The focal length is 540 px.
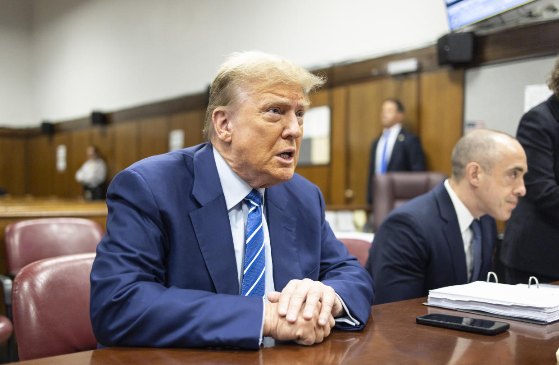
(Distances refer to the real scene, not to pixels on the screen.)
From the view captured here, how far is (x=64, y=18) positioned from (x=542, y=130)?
1192 cm

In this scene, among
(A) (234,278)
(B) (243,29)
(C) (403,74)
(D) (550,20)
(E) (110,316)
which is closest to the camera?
(E) (110,316)

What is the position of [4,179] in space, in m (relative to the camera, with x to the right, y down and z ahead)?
(-6.85, -0.08, 13.44)

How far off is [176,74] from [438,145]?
508cm

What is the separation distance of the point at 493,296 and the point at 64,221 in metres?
2.37

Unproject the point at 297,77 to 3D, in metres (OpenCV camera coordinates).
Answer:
(0.05, -0.27, 1.40)

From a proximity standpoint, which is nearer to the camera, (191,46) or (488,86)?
(488,86)

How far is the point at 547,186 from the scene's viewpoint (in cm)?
218

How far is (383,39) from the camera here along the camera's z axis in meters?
6.17

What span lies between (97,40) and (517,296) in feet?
36.0

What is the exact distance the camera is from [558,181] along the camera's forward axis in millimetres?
2193

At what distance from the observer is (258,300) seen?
1.11m

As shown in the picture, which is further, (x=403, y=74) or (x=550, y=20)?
(x=403, y=74)

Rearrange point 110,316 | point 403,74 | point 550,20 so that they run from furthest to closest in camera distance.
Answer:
1. point 403,74
2. point 550,20
3. point 110,316

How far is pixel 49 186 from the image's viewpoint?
1285 cm

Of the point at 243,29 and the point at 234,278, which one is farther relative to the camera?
the point at 243,29

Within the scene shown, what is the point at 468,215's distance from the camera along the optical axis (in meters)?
2.11

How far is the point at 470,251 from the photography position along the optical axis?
6.82 ft

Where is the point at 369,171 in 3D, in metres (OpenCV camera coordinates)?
(1.02, -0.13, 6.13)

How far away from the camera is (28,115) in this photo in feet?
43.8

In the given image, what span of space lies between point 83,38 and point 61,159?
2810 mm

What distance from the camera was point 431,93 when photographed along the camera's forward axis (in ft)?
18.7

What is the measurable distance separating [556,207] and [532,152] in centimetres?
24
